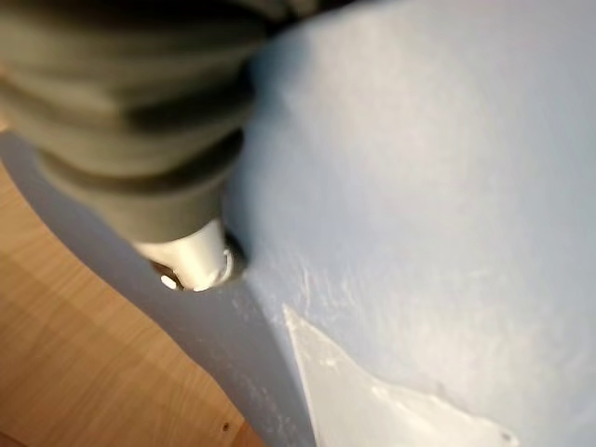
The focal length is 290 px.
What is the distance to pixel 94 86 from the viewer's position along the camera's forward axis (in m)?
0.051

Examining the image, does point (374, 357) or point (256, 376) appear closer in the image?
point (374, 357)

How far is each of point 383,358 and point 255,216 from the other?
6.5cm

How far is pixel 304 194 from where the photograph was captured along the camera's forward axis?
0.270 feet

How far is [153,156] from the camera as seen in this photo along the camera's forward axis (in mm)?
64

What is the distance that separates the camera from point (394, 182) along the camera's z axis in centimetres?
6.7

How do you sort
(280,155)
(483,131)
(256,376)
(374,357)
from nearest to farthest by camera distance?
(483,131)
(280,155)
(374,357)
(256,376)

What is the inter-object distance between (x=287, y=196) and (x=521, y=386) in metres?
0.080

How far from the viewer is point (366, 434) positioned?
0.130 m

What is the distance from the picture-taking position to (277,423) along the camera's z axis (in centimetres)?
17.6

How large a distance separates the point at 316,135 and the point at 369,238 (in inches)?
1.20

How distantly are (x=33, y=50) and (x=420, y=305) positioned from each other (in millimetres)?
98

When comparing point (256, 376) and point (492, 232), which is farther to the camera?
point (256, 376)

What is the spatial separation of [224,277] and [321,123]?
7.2 centimetres

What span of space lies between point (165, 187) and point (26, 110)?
29mm

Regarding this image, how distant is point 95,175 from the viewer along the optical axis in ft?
0.222

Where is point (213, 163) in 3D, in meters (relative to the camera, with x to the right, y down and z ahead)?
(-0.017, -0.019, 0.073)

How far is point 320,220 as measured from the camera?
3.31 inches

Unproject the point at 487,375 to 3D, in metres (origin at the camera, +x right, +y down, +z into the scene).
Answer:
(0.056, 0.038, 0.081)

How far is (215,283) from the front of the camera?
0.115 m

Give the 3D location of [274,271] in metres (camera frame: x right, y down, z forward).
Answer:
(-0.003, 0.012, 0.110)

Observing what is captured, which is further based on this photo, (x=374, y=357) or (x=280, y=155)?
(x=374, y=357)

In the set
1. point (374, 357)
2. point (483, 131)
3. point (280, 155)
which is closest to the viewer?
point (483, 131)
